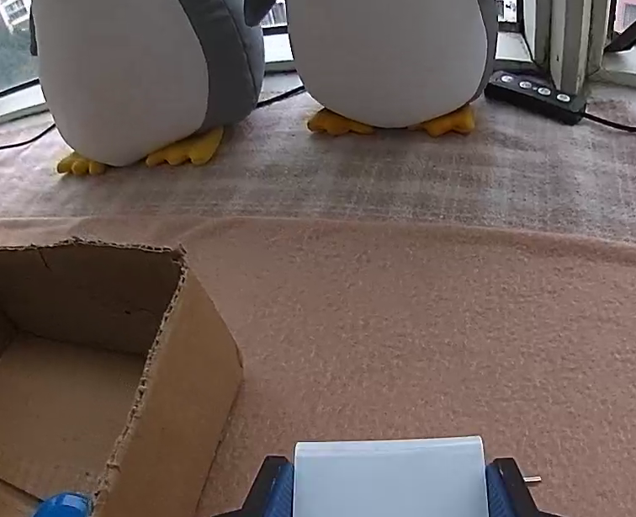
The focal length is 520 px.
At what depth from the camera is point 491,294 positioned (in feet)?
0.71

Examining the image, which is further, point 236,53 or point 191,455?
point 236,53

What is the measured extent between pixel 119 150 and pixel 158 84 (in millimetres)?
61

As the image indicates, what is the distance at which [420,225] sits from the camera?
0.821 ft

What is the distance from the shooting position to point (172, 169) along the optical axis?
0.35 meters

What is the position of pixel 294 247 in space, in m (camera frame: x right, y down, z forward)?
(-0.012, -0.005, 0.260)

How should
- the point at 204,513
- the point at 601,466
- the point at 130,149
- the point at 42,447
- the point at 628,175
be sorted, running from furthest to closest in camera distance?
the point at 130,149 → the point at 628,175 → the point at 42,447 → the point at 204,513 → the point at 601,466

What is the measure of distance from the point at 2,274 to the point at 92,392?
0.253 feet

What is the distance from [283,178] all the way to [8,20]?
460 mm

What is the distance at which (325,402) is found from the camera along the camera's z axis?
0.645 ft

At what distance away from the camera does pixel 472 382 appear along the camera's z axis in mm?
188

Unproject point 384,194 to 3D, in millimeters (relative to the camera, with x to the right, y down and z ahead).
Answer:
(35, -35, 278)

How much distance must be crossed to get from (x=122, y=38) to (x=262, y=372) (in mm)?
231

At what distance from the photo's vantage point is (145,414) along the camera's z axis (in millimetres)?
138

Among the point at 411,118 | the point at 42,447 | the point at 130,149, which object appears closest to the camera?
the point at 42,447

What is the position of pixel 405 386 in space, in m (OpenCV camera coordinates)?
(0.033, 0.049, 0.193)

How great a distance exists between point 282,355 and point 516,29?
0.996 ft

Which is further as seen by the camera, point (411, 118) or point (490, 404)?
point (411, 118)

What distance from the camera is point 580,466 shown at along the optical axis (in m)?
0.15

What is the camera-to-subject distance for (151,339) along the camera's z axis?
0.22m

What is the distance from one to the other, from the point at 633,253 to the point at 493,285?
7.2cm

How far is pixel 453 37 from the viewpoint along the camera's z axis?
26.3 centimetres

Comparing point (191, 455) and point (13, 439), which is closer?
point (191, 455)
